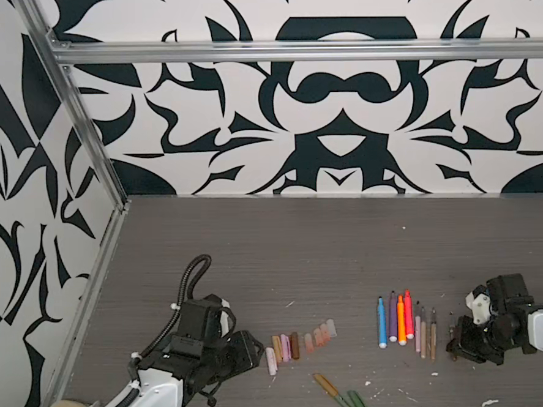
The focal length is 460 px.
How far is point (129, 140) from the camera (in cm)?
114.1
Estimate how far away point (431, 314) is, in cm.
100.7
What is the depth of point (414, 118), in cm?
110.5
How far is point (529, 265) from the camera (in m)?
1.11
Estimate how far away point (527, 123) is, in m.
1.12
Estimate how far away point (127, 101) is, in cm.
105.5
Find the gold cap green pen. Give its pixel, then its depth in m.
(321, 380), 0.907 m
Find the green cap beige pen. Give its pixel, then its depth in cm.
(357, 402), 87.8 cm
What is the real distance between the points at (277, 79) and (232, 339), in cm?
57.9
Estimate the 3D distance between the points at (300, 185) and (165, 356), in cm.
69.3
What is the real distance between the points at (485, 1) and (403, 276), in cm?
58.8
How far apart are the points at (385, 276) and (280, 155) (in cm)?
40.2
